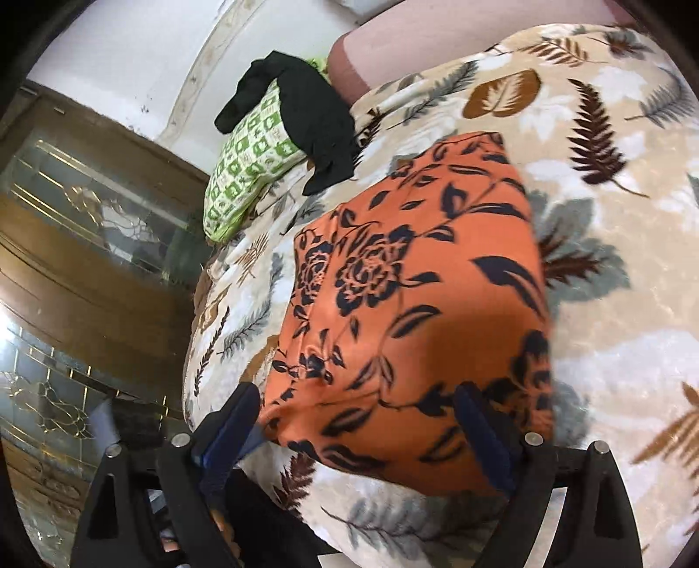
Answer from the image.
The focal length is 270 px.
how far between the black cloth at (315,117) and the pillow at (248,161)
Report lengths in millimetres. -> 183 millimetres.
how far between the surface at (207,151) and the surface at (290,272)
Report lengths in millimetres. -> 1095 millimetres.
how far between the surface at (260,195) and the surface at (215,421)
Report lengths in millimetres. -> 653 millimetres.
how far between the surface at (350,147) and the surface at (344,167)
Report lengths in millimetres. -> 48 millimetres.
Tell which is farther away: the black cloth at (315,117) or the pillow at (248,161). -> The pillow.
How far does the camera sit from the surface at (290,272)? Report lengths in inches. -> 14.0 inches.
